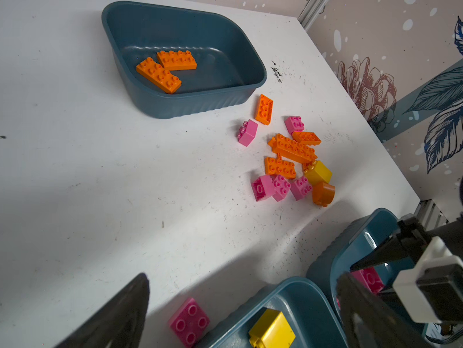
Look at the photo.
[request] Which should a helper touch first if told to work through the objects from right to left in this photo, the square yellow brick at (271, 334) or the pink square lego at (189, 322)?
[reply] the square yellow brick
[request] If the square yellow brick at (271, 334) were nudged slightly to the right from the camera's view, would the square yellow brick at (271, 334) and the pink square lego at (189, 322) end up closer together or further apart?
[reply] further apart
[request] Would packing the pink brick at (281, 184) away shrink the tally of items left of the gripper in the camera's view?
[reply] no
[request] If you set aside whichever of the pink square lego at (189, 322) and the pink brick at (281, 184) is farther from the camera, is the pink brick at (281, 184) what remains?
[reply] no
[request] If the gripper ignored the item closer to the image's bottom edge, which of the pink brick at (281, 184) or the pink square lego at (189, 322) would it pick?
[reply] the pink brick
